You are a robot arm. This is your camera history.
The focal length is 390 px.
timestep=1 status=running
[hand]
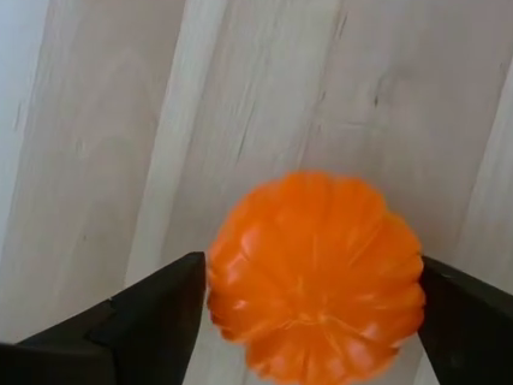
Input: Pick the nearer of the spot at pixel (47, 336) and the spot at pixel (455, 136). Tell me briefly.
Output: The spot at pixel (47, 336) is nearer.
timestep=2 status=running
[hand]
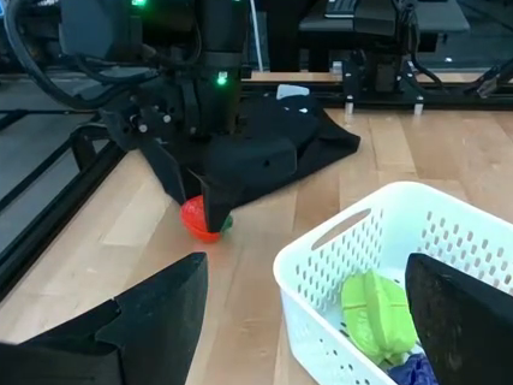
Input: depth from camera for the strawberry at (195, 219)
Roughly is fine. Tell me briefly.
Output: Depth: 37 cm.
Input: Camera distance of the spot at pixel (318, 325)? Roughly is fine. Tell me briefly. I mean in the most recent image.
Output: Maybe 20 cm.
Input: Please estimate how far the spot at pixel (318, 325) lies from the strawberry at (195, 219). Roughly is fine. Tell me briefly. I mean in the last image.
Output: My estimate is 19 cm.
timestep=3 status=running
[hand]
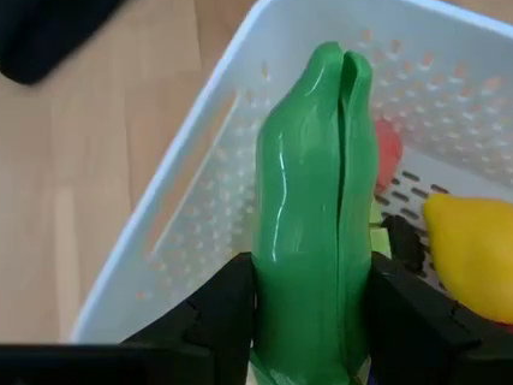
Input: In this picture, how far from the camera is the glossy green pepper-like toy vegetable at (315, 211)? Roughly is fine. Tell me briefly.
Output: Roughly 9 cm.
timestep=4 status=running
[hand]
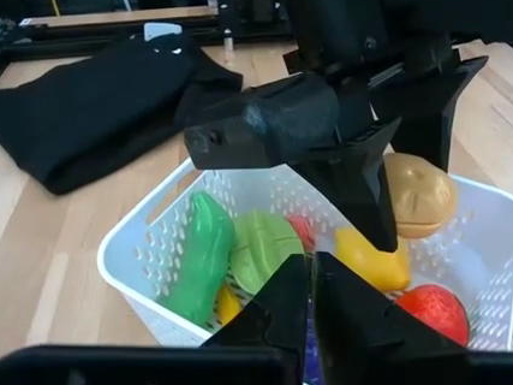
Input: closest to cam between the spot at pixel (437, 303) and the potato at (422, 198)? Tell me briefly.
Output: The potato at (422, 198) is closer.
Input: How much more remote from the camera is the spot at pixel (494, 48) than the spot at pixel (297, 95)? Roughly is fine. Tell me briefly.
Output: Roughly 43 cm.
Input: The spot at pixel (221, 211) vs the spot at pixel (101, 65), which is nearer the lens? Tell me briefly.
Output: The spot at pixel (221, 211), it seems.
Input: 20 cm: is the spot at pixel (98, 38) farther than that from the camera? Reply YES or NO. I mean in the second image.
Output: YES.
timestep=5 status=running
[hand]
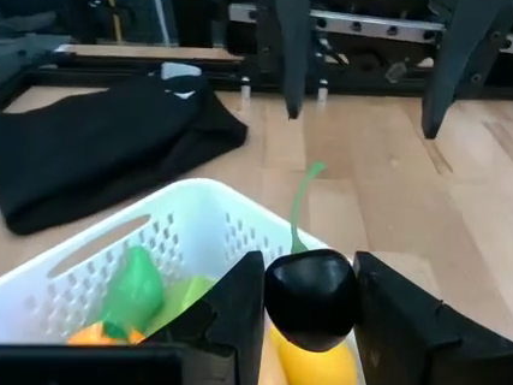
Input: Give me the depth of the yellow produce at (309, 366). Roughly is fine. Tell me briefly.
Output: Approximately 20 cm.
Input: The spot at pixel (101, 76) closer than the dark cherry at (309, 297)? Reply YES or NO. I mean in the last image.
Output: NO.
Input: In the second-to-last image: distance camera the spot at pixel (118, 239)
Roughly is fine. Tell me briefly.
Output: 20 cm, roughly.
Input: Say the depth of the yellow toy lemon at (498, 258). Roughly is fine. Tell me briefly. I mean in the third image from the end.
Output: The yellow toy lemon at (498, 258) sits about 13 cm away.
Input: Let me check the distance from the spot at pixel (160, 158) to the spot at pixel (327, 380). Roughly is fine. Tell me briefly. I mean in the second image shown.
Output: Around 34 cm.
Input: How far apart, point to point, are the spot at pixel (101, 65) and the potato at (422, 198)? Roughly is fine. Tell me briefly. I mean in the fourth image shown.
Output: Approximately 45 cm.
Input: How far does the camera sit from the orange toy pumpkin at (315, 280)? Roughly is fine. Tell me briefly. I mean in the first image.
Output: Somewhere near 8 cm.
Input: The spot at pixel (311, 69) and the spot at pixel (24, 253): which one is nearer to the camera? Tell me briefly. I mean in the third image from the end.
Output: Should be the spot at pixel (311, 69).
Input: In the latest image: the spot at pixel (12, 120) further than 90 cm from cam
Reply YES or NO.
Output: NO.
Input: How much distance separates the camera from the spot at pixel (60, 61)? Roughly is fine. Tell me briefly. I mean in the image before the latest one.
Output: About 56 cm from the camera.
